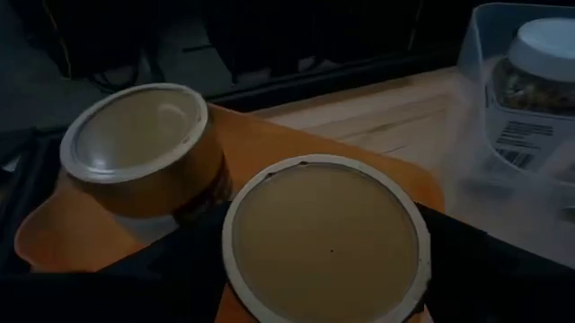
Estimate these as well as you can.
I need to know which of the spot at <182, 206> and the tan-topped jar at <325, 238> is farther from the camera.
the spot at <182, 206>
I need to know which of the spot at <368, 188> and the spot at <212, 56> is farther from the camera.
the spot at <212, 56>
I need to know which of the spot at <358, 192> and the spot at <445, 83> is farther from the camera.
the spot at <445, 83>
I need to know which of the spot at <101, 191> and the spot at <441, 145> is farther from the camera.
the spot at <441, 145>
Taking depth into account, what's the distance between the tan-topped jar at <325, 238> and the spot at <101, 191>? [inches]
3.3 inches
